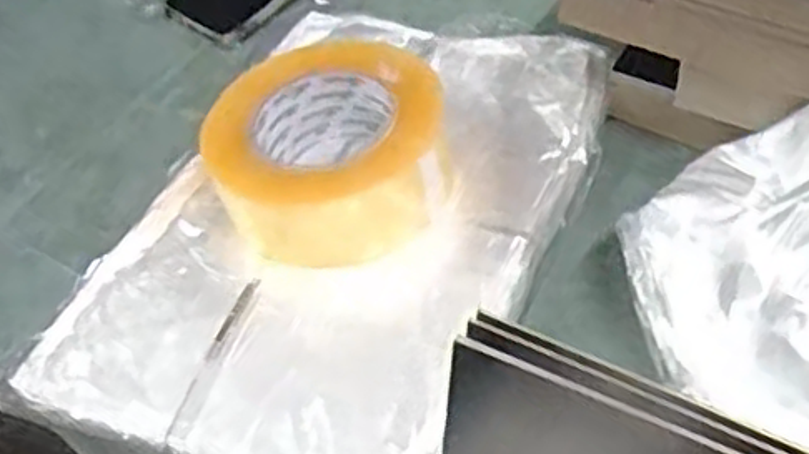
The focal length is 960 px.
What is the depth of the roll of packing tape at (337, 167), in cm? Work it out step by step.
Opposite edges: (197, 150), (445, 150)
Real span ≈ 13.6 cm
Apparent span = 445 − 197 = 248 px
Depth = focal length × real span ÷ apparent span = 960 × 13.6 ÷ 248 = 52.6 cm
